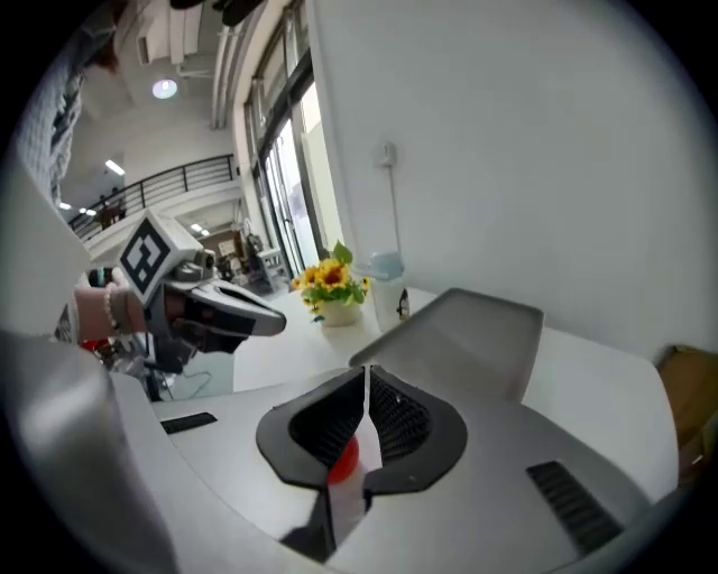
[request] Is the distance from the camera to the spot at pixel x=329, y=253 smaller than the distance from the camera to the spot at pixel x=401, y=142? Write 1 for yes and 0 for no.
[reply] 0
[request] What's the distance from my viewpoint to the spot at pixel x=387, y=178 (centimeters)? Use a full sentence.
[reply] The range from the camera to the spot at pixel x=387, y=178 is 61.5 centimeters.
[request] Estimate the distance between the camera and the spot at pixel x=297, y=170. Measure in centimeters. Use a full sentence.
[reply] The z-distance from the camera to the spot at pixel x=297, y=170 is 156.5 centimeters.
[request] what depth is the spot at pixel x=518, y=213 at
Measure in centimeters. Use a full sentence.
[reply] The estimated depth of the spot at pixel x=518, y=213 from the camera is 34.5 centimeters.
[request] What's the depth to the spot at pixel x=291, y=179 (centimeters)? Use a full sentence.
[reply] Measured from the camera, the spot at pixel x=291, y=179 is 188.9 centimeters away.
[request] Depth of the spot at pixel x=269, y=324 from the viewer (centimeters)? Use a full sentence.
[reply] The camera sees the spot at pixel x=269, y=324 at a depth of 16.6 centimeters.
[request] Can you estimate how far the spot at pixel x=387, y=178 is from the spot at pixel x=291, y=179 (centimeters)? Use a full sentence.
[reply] Taking depth into account, the spot at pixel x=291, y=179 and the spot at pixel x=387, y=178 are 189.8 centimeters apart.
